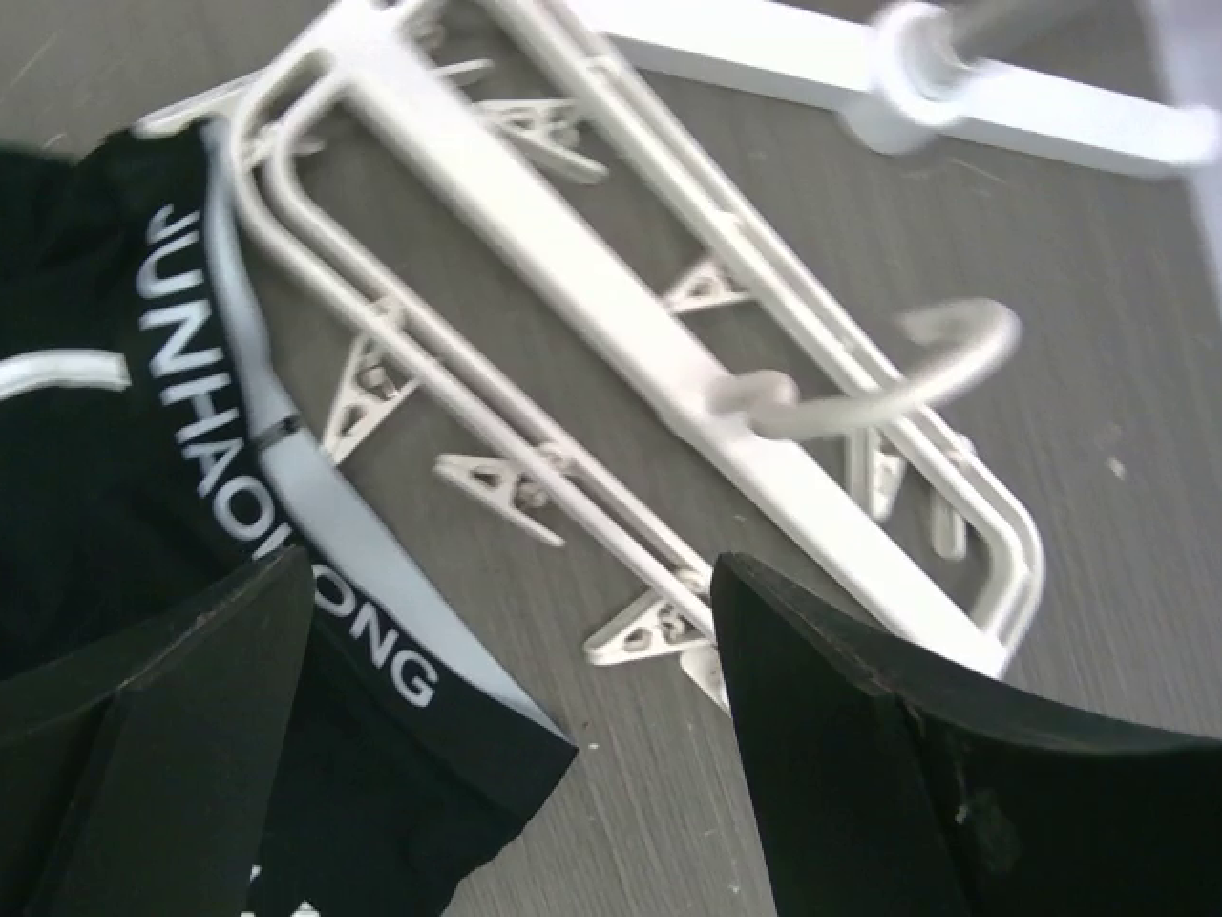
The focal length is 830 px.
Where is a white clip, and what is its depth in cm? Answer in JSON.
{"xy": [535, 123], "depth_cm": 30.6}
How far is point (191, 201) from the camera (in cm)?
23.2
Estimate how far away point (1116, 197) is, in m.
0.418
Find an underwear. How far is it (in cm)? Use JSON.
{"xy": [23, 453], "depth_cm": 24.8}
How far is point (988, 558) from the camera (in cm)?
37.6
